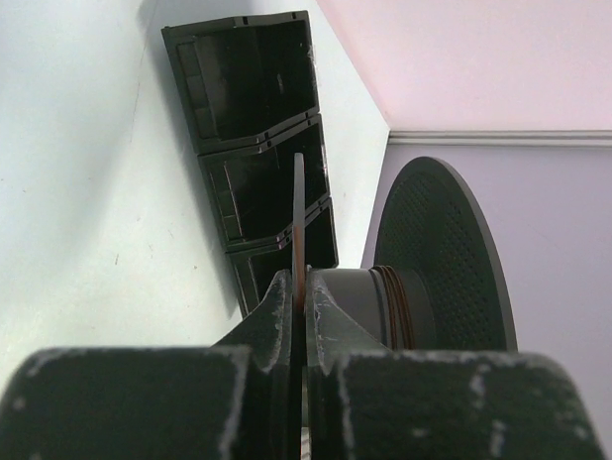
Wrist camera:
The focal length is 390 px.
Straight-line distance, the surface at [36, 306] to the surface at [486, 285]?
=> Looks like 339 mm.
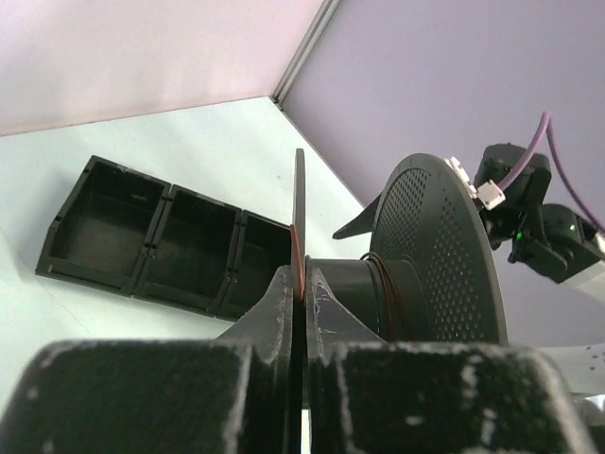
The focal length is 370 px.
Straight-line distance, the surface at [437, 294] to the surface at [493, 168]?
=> Looks like 286 mm.
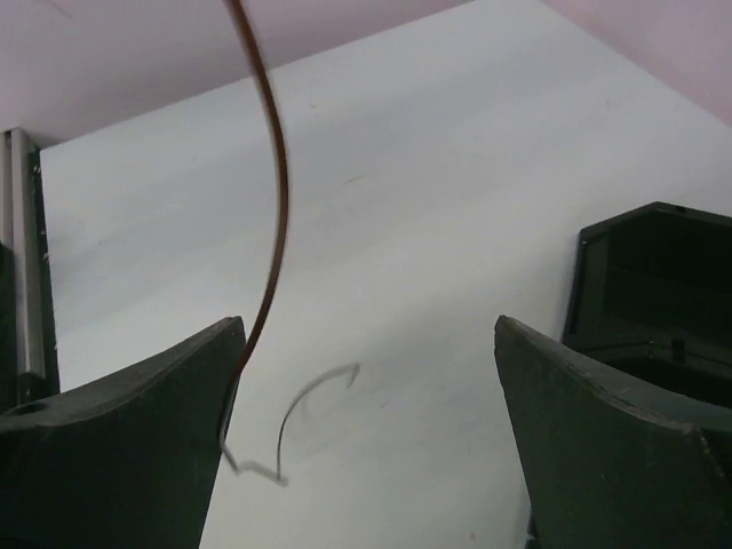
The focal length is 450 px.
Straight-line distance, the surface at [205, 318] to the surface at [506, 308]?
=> Looks like 262 mm.
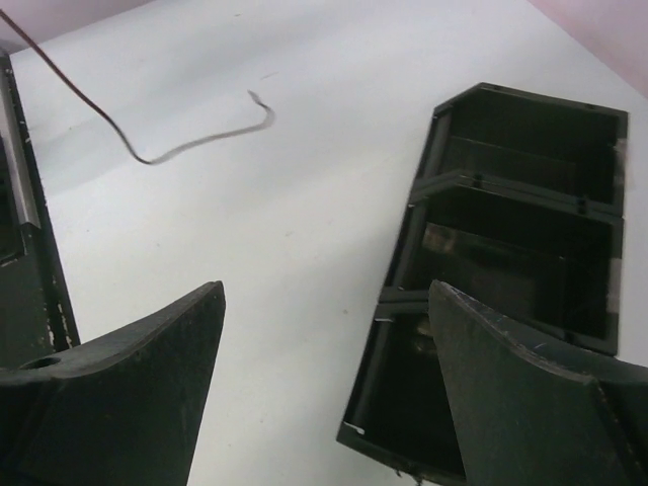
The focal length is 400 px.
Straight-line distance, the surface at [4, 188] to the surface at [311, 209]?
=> Looks like 374 mm.
